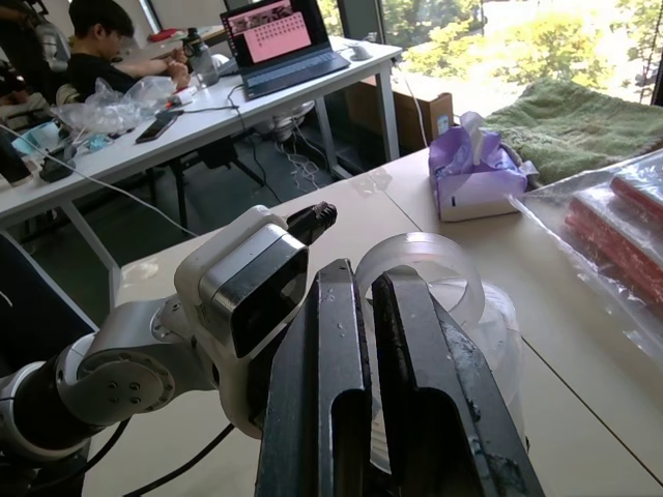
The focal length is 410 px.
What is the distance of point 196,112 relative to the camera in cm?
129.0

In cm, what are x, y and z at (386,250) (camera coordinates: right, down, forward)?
(1.7, 0.0, 11.1)

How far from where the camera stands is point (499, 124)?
585 mm

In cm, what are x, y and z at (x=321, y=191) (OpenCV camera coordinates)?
(-0.4, -8.6, 62.2)

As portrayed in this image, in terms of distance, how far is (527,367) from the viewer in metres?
0.320

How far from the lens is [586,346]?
1.047 ft

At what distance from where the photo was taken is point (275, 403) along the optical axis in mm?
61

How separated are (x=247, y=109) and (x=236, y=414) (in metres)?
1.118

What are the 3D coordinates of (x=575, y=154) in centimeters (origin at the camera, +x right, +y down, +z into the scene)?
(28.6, -10.7, 46.4)

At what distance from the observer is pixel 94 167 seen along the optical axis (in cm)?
116.1

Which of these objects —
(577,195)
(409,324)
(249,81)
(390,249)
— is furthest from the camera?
(249,81)

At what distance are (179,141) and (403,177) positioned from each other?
2.562 feet

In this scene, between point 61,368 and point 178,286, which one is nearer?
point 178,286

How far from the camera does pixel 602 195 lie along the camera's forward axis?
37.7 centimetres

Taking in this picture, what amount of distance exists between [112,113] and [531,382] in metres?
1.497

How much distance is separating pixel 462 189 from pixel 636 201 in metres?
0.156

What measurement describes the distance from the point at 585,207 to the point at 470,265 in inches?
13.57

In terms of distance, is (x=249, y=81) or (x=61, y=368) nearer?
(x=61, y=368)

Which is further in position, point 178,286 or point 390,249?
point 178,286

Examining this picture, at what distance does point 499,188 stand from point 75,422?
425 millimetres

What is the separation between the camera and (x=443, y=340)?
6.8 cm

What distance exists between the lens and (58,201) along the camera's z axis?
1.132 meters

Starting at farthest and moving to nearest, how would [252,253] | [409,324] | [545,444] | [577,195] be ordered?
1. [577,195]
2. [545,444]
3. [252,253]
4. [409,324]
